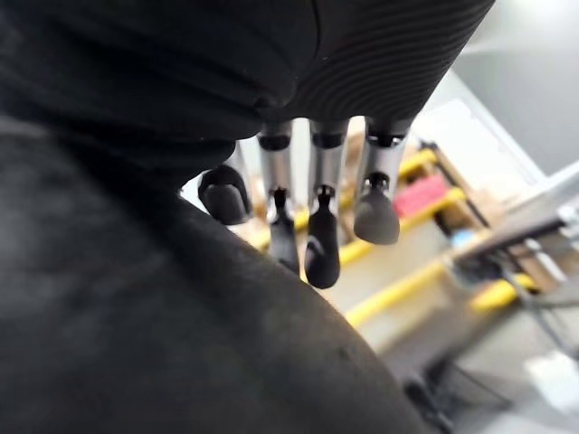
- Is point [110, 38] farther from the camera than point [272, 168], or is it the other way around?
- point [272, 168]
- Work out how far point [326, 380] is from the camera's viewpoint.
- around 2.8 in
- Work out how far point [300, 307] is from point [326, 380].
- around 0.8 in
